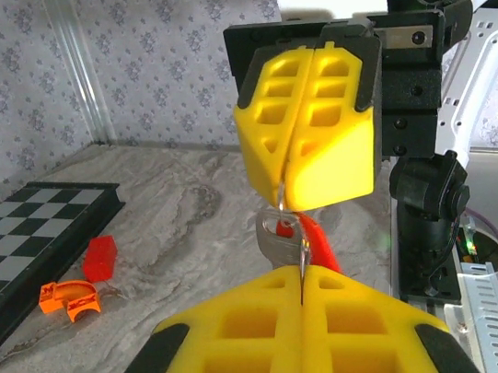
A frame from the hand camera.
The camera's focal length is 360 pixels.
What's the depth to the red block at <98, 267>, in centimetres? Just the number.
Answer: 47.4
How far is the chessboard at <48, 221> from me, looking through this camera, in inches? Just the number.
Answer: 21.3
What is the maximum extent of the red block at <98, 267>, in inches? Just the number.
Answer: 2.5
